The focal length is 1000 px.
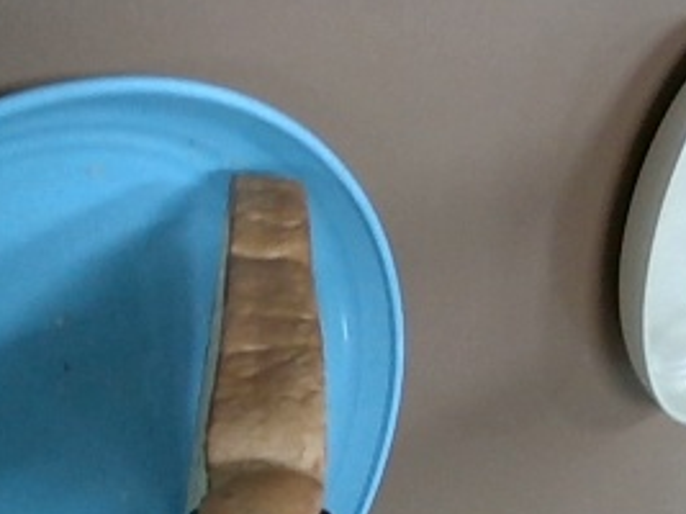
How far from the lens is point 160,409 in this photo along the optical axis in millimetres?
272

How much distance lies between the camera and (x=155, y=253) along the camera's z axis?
254 mm

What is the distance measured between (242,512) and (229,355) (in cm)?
3.4

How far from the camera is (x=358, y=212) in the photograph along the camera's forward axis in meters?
0.27

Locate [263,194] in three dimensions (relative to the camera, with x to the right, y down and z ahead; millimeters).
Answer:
(-18, -14, 225)

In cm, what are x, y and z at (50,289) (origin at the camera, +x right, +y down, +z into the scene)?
(-7.0, 0.7, 23.6)

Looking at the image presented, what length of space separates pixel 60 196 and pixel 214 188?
0.145 ft

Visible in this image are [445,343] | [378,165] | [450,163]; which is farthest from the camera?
[445,343]

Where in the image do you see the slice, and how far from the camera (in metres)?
(263, 384), 0.167 metres

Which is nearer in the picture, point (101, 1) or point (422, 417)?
point (101, 1)

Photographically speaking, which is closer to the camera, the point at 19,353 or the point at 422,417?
the point at 19,353

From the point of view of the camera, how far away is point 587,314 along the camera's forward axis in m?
0.42

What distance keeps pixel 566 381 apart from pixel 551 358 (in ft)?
0.07

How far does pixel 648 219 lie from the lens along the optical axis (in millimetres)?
391

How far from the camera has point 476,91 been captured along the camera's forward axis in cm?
32.5

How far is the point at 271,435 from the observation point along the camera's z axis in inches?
6.18

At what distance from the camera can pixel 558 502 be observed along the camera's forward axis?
0.45 m

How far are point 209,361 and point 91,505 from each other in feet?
0.32
